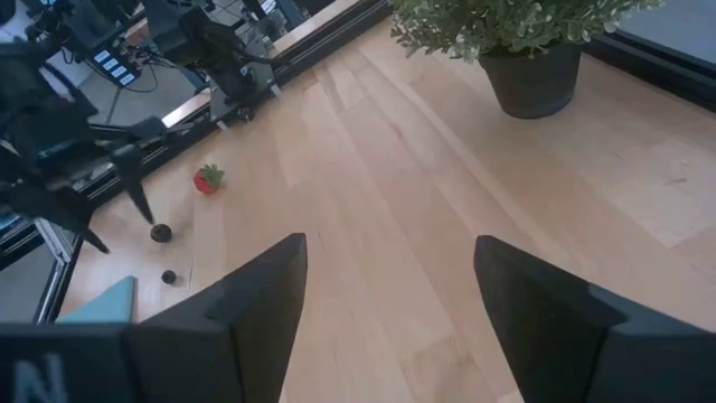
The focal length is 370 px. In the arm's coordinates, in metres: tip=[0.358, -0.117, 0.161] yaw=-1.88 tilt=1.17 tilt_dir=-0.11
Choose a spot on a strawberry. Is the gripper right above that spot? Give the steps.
Strawberry: pixel (208, 178)
Spot straight below the gripper: below the picture
Offset right in the picture ≈ -0.292 m
Offset up in the picture ≈ 0.302 m
Picture right, in the arm's axes = (cos(yaw), sin(yaw)) = (cos(-1.88), sin(-1.88)) = (-0.304, -0.953)
Picture up, in the arm's axes = (-sin(yaw), cos(yaw)) = (0.953, -0.304)
Move = offset right · picture right + offset up · picture up = -0.292 · (-0.304, -0.953) + 0.302 · (0.953, -0.304) = (0.377, 0.186) m
New position = tip + move = (0.358, -0.117) + (0.377, 0.186) = (0.735, 0.069) m
Length of the move = √(0.377² + 0.186²) = 0.420 m
Lined up (within 0.02 m)? 0.420 ≥ 0.02, so no
